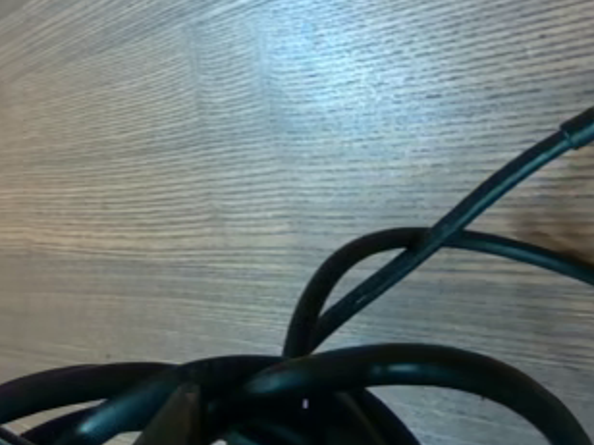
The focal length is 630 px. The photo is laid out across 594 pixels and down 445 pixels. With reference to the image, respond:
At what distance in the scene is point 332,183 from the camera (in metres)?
0.224

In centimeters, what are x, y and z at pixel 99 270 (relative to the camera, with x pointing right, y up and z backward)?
(-10.3, -2.5, -32.3)

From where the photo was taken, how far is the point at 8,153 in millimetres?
359

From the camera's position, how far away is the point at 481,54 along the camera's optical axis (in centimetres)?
18.3

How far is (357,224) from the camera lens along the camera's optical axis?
0.221 meters

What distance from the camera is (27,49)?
326mm

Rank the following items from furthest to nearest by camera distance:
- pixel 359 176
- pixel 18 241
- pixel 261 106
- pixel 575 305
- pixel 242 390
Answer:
pixel 18 241 → pixel 261 106 → pixel 359 176 → pixel 575 305 → pixel 242 390

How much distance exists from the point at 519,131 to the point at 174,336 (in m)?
0.184

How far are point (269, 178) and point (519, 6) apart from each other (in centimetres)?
10.8

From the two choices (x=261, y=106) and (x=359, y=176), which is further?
(x=261, y=106)

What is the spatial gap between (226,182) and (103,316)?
0.403 ft

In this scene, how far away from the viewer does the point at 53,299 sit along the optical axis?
0.357 metres

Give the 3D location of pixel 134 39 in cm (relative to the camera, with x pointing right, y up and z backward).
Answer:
(-7.3, 8.2, -27.3)

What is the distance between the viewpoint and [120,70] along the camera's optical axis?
28.3cm

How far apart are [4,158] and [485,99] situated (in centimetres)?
29.1

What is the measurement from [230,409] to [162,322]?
20.7 cm

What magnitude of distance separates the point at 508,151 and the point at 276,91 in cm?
8.8

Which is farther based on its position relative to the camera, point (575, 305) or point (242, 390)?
point (575, 305)

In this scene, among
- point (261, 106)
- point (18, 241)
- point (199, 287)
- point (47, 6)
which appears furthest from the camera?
point (18, 241)

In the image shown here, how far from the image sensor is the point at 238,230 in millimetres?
256

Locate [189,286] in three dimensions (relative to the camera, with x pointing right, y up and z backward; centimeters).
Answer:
(-4.8, -2.8, -28.1)

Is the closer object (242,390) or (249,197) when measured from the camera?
(242,390)

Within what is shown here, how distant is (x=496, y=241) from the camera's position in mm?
187
